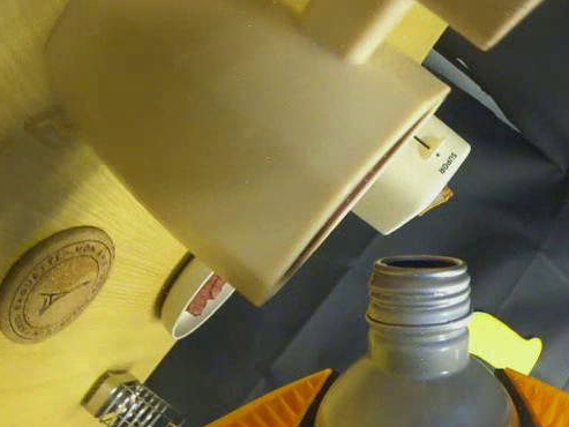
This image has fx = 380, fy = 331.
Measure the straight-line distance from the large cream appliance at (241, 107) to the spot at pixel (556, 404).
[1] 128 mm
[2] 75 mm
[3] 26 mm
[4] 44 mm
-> [1]
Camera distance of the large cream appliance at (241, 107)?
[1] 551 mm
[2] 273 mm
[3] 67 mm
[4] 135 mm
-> [3]
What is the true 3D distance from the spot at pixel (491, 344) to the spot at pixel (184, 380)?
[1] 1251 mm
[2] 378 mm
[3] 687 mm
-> [3]
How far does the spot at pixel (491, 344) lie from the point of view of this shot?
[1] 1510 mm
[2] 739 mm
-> [2]
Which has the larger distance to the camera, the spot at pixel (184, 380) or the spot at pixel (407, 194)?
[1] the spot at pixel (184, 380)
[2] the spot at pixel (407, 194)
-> [1]
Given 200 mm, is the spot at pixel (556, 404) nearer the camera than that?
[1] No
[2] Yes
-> [2]
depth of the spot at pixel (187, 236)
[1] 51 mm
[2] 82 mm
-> [2]
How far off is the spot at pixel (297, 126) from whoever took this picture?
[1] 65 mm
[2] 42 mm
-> [1]
